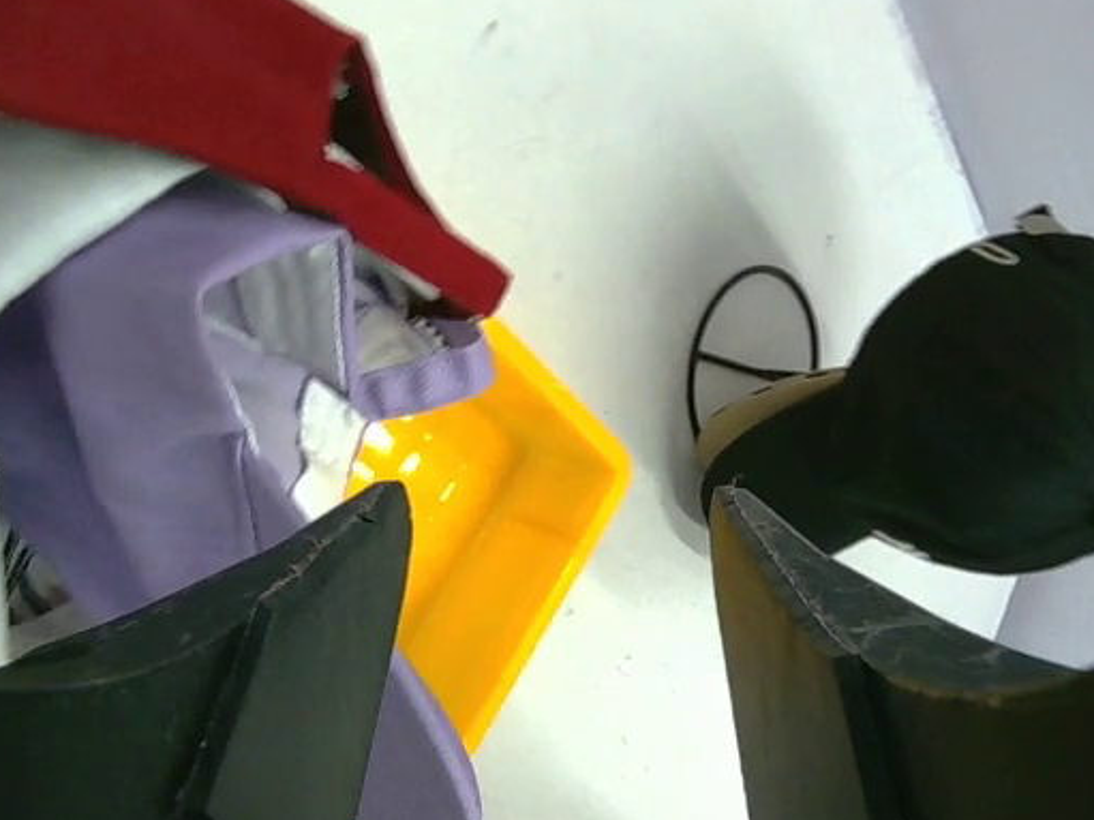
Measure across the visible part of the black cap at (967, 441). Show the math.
Physical span ≈ 15.0 cm
Endpoints: (878, 312), (1054, 566)
Span in pixels = √((1054 − 878)² + (566 − 312)²) = 309 px
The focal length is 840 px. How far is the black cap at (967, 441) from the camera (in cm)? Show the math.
Distance = focal length × physical span / span in pixels = 840 × 15.0 / 309 = 40.8 cm
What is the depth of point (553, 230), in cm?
44.0
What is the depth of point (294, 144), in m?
0.196
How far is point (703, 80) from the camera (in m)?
0.500
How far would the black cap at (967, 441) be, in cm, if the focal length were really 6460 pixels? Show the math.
Distance = focal length × physical span / span in pixels = 6460 × 15.0 / 309 = 313.6 cm
